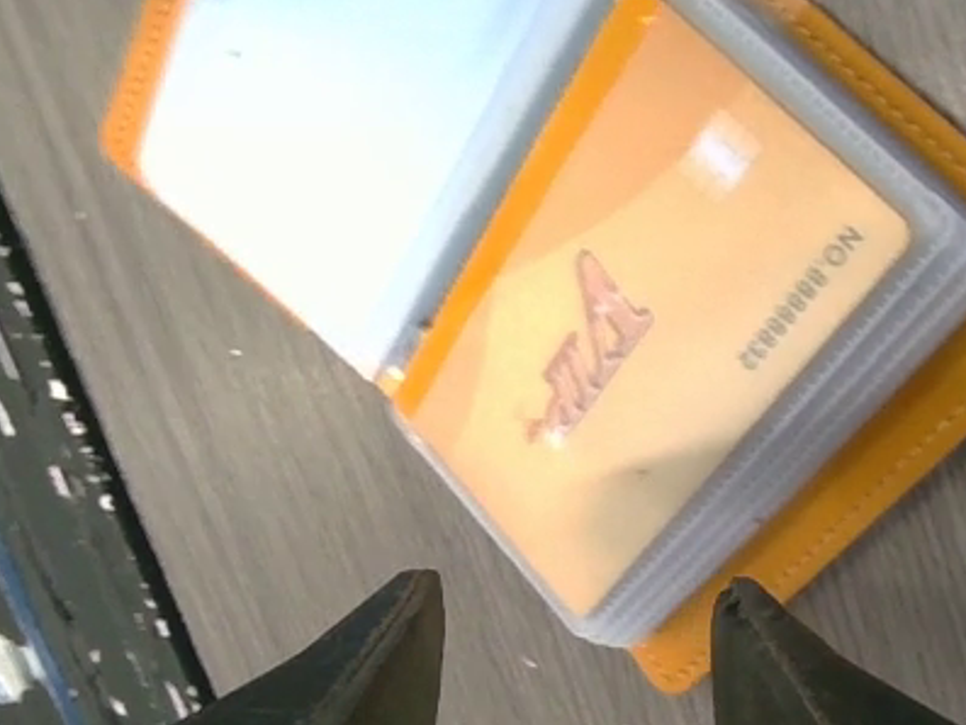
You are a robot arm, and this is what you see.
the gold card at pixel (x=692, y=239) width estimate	5 cm
